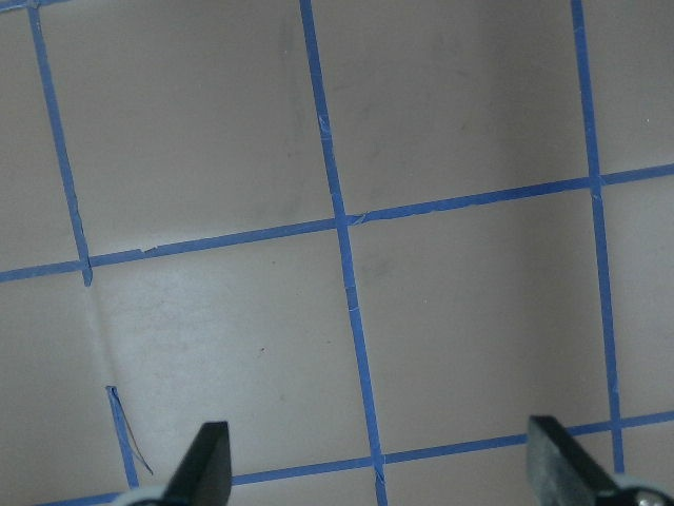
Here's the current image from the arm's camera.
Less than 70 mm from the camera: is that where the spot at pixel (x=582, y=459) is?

No

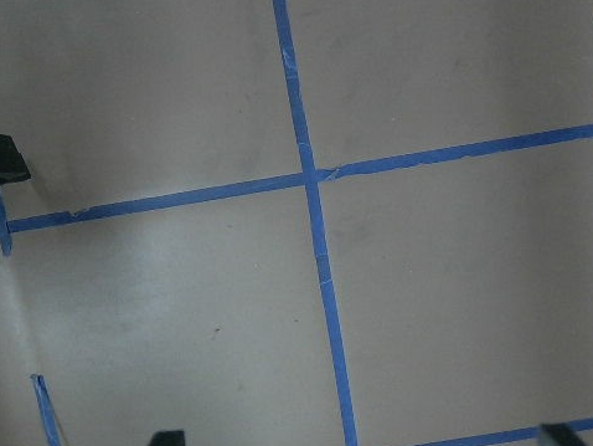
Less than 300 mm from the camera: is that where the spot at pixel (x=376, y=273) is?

No

